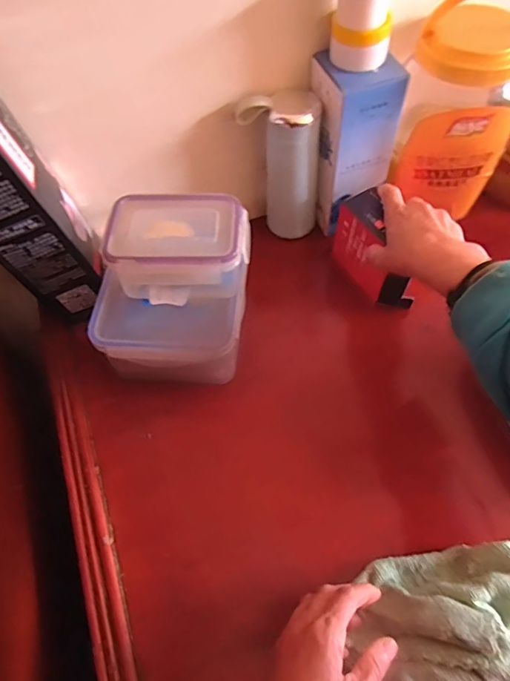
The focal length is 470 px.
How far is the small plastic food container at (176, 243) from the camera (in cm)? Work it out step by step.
Edges: (102, 249), (250, 249)
Physical size ≈ 14.4 cm
Apparent size = 250 - 102 = 148 px
Depth = focal length * physical size / apparent size = 470 * 14.4 / 148 = 45.7 cm
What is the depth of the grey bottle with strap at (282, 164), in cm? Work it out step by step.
Edges: (283, 90), (283, 239)
Physical size ≈ 17.5 cm
Apparent size = 239 - 90 = 149 px
Depth = focal length * physical size / apparent size = 470 * 17.5 / 149 = 55.2 cm
